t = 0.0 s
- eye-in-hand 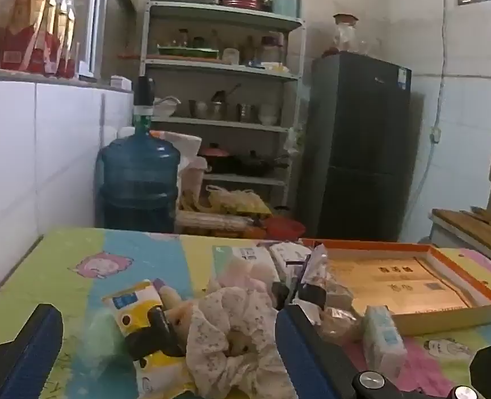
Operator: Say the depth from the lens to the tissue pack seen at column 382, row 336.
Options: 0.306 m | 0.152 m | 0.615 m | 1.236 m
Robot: 0.306 m
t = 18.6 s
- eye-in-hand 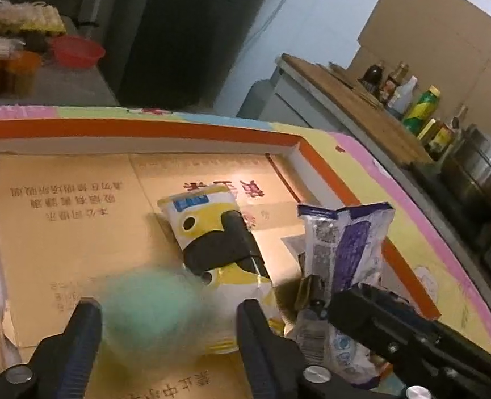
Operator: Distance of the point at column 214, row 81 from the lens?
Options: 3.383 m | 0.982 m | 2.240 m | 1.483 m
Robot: 2.240 m
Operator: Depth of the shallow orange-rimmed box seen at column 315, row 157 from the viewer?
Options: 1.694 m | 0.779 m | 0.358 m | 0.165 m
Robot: 0.358 m
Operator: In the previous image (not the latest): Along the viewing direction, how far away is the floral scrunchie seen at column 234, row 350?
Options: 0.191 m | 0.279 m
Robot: 0.279 m
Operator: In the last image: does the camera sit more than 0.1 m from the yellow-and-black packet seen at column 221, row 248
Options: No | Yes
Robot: Yes
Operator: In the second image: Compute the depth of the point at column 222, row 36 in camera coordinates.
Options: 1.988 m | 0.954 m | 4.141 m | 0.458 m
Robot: 1.988 m
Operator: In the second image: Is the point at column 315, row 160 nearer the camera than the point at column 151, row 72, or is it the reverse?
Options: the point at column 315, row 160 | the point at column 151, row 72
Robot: the point at column 315, row 160
